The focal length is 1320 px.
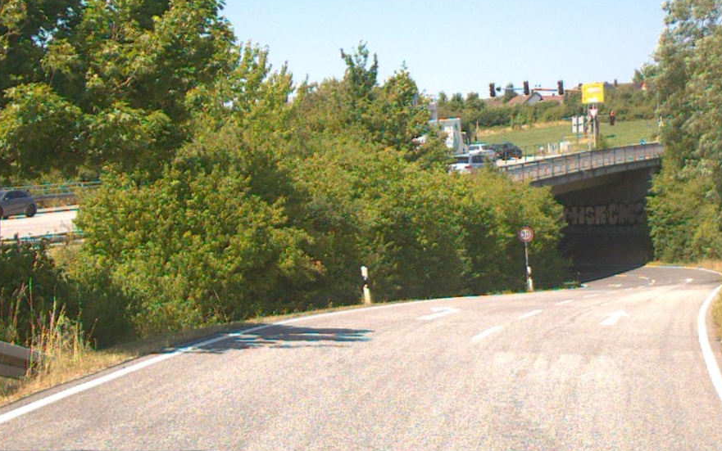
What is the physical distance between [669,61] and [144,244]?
107ft

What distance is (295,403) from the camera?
11228 millimetres

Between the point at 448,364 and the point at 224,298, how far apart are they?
448 inches

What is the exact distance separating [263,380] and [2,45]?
16.2 ft

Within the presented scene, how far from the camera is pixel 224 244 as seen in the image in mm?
25177

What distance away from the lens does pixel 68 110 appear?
49.5 feet

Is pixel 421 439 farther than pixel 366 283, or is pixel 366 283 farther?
pixel 366 283

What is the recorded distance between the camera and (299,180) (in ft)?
96.6

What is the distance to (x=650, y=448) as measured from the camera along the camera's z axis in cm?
923

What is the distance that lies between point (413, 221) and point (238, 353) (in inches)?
904

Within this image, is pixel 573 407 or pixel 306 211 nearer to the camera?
pixel 573 407

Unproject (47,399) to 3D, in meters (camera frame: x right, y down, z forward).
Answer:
(-2.60, 1.38, 11.10)

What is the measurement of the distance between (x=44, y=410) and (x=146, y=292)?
11303mm

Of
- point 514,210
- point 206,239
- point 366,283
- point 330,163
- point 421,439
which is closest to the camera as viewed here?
point 421,439

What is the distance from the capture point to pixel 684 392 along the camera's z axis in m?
12.7

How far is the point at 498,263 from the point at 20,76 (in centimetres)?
3888

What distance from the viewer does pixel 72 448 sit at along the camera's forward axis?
885 centimetres

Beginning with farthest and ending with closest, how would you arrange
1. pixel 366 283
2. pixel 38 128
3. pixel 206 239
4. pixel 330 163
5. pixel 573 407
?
pixel 330 163, pixel 366 283, pixel 206 239, pixel 38 128, pixel 573 407

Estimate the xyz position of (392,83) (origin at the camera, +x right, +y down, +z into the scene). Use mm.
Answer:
(1175, -4981, 48873)

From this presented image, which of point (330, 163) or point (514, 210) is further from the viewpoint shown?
point (514, 210)

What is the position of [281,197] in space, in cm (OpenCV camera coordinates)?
(-169, -57, 2818)

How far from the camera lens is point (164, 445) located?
9083 mm

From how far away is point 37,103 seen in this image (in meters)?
14.3
